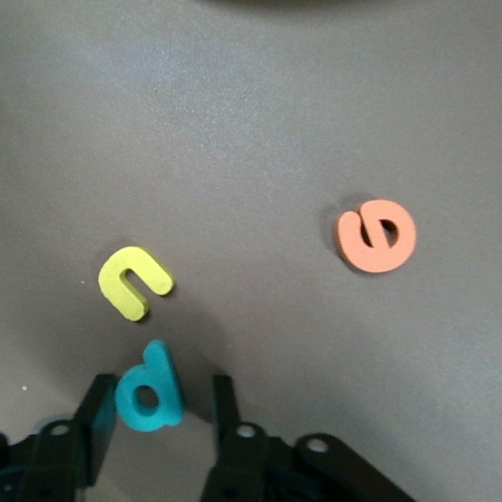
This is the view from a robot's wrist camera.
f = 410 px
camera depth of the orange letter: 0.141 metres
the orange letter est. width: 0.027 metres
